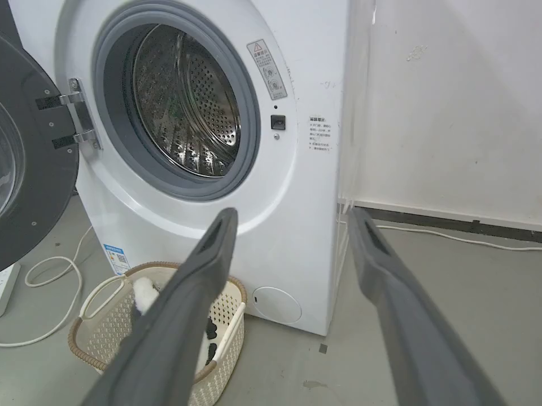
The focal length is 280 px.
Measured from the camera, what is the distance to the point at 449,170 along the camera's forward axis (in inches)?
32.47

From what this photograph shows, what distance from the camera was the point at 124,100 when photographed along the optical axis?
569mm

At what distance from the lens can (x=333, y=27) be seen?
0.31 m

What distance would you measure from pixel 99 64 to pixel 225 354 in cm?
55.1

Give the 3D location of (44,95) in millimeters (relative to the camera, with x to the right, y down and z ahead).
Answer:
(-399, -190, 489)

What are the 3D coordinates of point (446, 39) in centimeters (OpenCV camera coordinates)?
(45.1, -42.2, 67.3)

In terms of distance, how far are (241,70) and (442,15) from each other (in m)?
0.61

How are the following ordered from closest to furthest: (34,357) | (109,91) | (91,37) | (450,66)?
(91,37), (109,91), (34,357), (450,66)

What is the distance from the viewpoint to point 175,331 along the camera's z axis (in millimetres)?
66

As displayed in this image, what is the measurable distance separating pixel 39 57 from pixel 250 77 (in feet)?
1.38

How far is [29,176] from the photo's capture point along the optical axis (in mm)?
503

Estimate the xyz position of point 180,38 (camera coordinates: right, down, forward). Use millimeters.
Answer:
(-177, -324, 543)

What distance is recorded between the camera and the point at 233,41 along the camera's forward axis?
37.9 cm

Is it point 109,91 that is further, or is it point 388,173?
point 388,173

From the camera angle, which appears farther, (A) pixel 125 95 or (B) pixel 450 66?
(B) pixel 450 66

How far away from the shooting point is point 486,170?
2.576ft

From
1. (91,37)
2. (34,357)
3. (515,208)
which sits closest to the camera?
(91,37)

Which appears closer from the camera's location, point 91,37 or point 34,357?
point 91,37

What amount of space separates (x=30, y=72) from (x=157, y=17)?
10.05 inches

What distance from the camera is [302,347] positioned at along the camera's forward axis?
1.995 feet

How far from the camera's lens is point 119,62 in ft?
1.67

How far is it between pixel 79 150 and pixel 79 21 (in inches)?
9.14

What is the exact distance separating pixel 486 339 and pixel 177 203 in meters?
0.74
